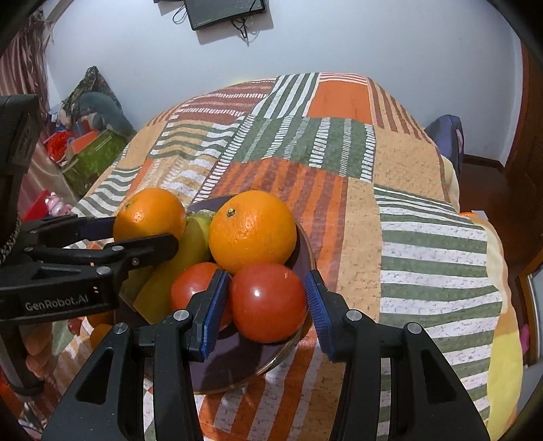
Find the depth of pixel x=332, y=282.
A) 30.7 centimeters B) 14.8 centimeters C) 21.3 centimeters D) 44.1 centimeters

B

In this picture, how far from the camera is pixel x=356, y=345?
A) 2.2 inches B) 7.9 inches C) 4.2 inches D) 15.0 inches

A

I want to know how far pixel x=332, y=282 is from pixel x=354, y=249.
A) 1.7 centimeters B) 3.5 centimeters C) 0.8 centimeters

B

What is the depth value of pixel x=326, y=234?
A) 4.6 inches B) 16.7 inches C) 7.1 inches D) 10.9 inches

C

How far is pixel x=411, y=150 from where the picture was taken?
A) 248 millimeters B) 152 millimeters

A

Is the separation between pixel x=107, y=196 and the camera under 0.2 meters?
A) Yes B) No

B

